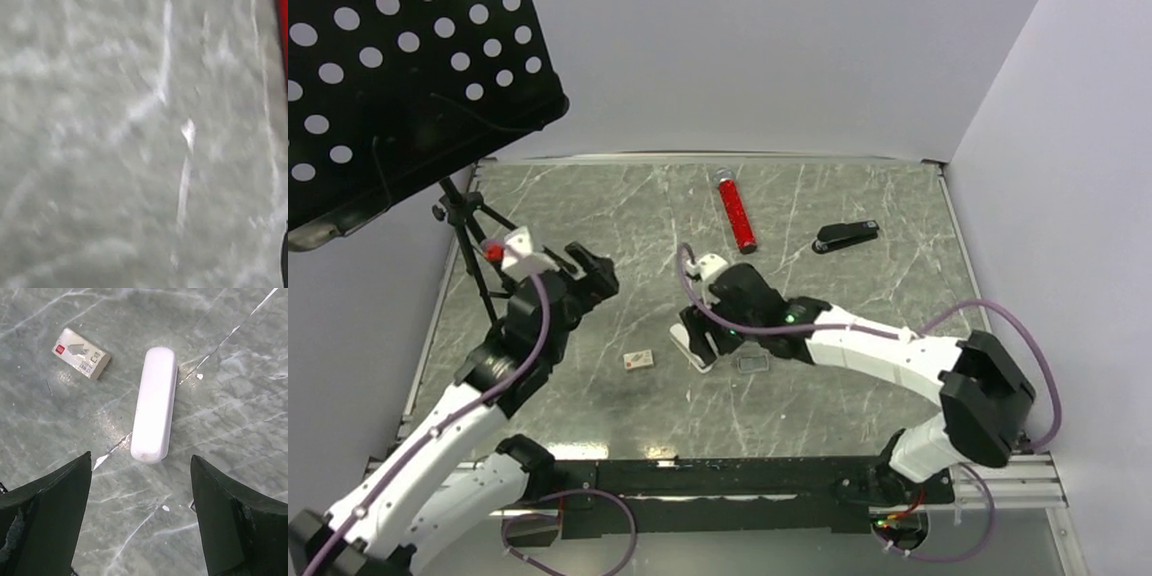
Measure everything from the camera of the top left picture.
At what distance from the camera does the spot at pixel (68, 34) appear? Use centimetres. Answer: About 43.4 cm.
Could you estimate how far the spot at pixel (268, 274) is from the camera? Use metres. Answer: It's 0.457 m away.
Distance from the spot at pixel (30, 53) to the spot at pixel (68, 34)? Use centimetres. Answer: 3.7 cm or so.
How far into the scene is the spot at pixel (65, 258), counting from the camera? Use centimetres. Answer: It's 37.5 cm away.
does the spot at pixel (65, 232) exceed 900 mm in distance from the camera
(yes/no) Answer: No
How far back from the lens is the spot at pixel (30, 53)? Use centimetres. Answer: Depth: 41.3 cm.
